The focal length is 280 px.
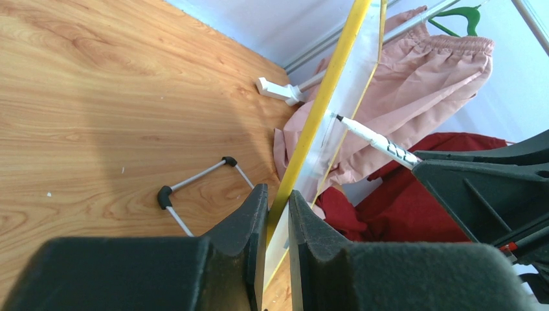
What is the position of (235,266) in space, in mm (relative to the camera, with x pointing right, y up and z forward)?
(-7, -18, 45)

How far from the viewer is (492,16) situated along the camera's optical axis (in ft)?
2.326

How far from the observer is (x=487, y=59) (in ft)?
1.566

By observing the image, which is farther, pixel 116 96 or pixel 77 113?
pixel 116 96

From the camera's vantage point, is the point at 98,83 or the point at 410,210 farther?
the point at 410,210

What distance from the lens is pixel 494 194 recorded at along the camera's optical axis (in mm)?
194

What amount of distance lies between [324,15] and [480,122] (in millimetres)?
516

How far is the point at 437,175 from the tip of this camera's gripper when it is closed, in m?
0.121

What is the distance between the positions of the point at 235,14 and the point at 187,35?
7.32 inches

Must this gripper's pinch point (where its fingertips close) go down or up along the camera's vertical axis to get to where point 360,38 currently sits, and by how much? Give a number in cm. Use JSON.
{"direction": "up", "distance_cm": 7.6}

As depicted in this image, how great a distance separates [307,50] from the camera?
0.907 meters

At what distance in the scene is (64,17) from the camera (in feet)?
0.911

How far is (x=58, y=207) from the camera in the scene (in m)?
0.200

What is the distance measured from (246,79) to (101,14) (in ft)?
1.030

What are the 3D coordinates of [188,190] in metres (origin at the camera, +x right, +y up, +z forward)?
(-0.103, -0.036, 0.314)

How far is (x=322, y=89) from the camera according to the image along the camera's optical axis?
119mm

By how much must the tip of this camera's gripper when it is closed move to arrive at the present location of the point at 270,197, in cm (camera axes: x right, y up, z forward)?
(-1.3, -4.6, 31.3)

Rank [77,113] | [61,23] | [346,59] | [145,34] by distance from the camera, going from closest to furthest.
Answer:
[346,59]
[77,113]
[61,23]
[145,34]

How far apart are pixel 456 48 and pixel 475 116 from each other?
1.022 ft

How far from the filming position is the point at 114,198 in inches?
9.35

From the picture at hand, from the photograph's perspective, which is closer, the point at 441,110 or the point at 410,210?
the point at 441,110

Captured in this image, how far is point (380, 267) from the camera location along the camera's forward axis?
0.105ft

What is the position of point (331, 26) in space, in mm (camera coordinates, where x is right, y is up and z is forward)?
(161, 404, 856)

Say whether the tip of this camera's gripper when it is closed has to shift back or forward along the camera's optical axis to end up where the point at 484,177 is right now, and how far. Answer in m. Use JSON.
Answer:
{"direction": "forward", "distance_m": 0.042}

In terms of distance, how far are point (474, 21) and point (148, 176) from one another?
66.5 cm

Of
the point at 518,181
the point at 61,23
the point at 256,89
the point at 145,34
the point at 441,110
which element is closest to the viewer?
the point at 518,181

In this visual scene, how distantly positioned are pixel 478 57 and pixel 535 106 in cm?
35.6
